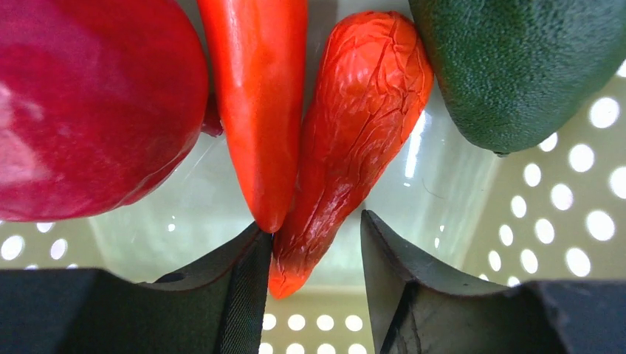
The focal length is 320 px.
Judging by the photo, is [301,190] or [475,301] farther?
[301,190]

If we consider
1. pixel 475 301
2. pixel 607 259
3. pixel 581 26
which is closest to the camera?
pixel 475 301

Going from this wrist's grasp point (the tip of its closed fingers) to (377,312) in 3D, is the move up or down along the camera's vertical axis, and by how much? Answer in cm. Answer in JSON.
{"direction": "down", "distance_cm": 2.6}

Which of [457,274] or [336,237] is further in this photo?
[336,237]

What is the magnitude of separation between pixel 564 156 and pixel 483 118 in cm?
4.1

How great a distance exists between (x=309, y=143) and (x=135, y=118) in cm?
5.0

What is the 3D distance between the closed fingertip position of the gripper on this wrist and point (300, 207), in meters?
0.04

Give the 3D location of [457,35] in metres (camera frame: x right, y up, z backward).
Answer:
(0.033, 0.033, -0.074)

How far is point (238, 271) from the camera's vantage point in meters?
0.08

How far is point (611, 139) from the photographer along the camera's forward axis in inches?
3.55

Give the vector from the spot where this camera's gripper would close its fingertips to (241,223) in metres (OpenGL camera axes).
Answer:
(-0.037, -0.003, -0.006)

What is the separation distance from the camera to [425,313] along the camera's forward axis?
0.193ft

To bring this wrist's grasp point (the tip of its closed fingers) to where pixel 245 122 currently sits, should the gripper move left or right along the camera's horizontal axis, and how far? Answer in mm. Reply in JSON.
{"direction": "left", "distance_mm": 21}

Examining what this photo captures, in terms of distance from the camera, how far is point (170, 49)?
0.08 m

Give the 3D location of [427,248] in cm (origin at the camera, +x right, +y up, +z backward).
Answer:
(5.7, -3.7, -16.5)

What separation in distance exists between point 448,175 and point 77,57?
0.14m

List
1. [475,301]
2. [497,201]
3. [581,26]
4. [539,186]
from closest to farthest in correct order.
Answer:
[475,301] < [581,26] < [539,186] < [497,201]

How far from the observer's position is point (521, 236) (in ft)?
0.41

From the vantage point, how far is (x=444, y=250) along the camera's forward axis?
0.545 feet

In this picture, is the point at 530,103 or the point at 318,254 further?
the point at 318,254

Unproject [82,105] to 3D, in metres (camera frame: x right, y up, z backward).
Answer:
(-0.047, 0.014, -0.063)

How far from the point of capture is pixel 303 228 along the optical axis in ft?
0.39

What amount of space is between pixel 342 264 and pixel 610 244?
4.31 inches

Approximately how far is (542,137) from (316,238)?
81mm

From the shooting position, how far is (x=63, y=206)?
74 millimetres

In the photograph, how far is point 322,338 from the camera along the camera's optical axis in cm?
15.6

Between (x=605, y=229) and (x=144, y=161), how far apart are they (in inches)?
5.11
